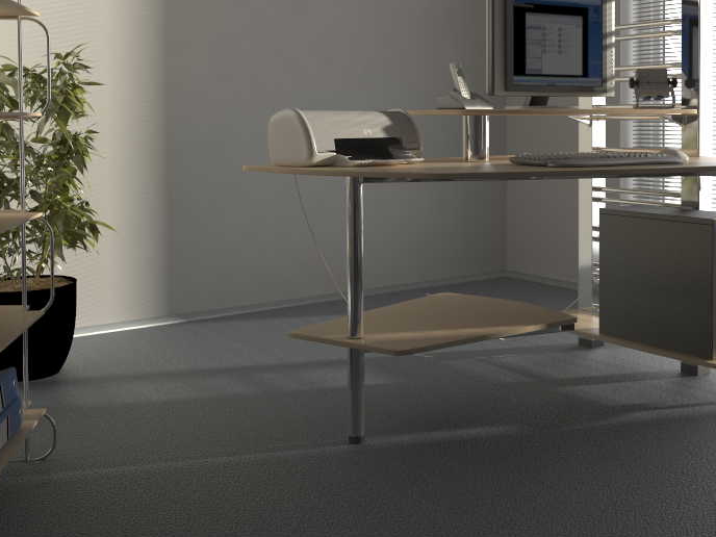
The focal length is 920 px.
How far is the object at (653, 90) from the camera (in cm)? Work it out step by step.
Opposite edges: (628, 83), (677, 83)
True span: about 16.3 cm
Apparent span = 677 - 628 = 49 px
Depth = focal length * true span / apparent span = 920 * 16.3 / 49 = 306.0 cm
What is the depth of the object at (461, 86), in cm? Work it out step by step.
Opposite edges: (436, 106), (492, 106)
True span: about 17.5 cm
Apparent span = 492 - 436 = 56 px
Depth = focal length * true span / apparent span = 920 * 17.5 / 56 = 287.5 cm
